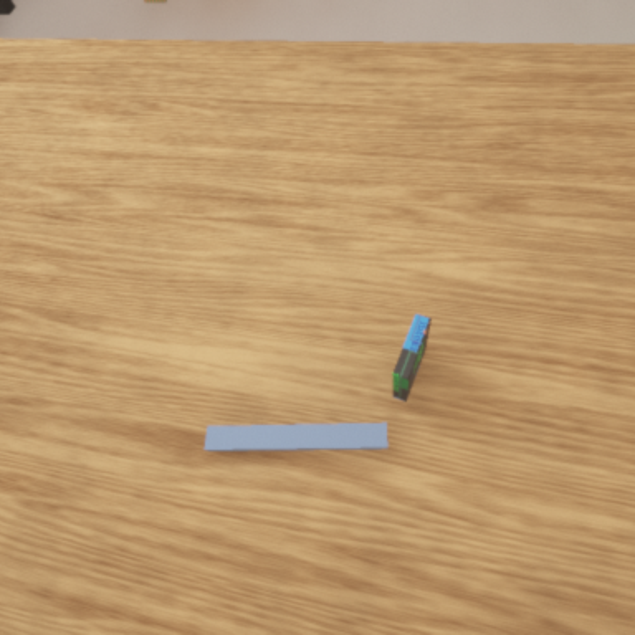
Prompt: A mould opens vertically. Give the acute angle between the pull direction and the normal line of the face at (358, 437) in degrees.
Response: 0

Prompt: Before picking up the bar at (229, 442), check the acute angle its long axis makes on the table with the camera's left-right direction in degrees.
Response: 2

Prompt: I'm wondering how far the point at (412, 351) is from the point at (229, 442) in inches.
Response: 6.1

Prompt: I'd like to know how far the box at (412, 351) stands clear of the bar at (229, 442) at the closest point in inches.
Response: 0.9

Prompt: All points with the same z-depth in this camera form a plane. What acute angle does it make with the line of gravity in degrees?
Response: 63

